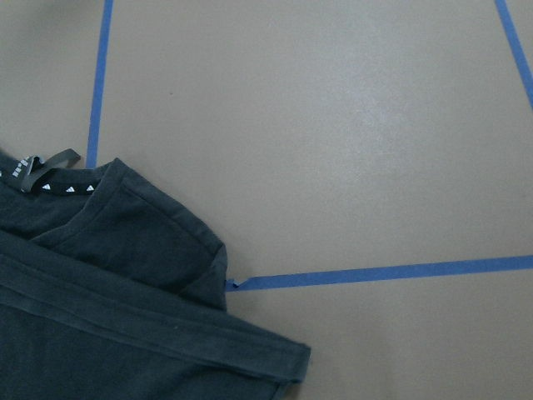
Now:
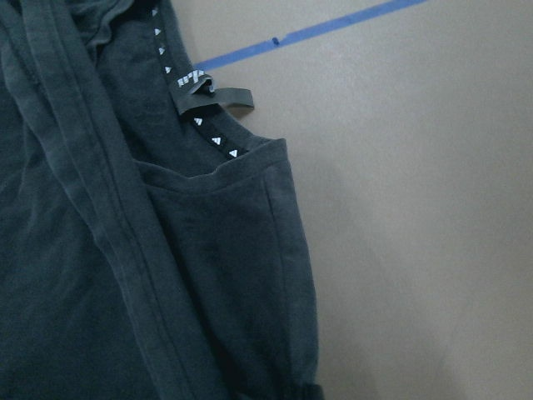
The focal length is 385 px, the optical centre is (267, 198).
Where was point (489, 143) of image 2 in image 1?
out of view
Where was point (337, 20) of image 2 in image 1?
[305, 276]
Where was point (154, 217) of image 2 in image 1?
out of view
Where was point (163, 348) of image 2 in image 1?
out of view
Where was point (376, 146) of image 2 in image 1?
out of view
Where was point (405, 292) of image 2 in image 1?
out of view
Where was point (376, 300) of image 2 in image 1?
out of view
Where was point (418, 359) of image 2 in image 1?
out of view
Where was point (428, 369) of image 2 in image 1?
out of view
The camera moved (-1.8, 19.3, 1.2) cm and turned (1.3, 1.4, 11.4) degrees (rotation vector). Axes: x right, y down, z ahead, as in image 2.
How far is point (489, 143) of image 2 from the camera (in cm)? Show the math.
In image 1: out of view, so can't triangulate
Estimated depth ≈ 23.7 cm
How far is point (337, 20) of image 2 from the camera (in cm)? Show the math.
In image 1: (305, 276)
Lens distortion: small
Without the rotation = (305, 276) rotated by (-1.3, -1.4, -11.4) degrees = (311, 277)
Disparity in y = 277 - 20 = 257 px
Pixels from centre = 277 - 198 = 79 px
Depth = (focal length · move down - pixels from centre · move ahead) / disparity = (385 · 19.3 - 79 · 1.2) / 257 = (7430.5 - 94.8) / 257 = 7335.7 / 257 = 28.5 cm
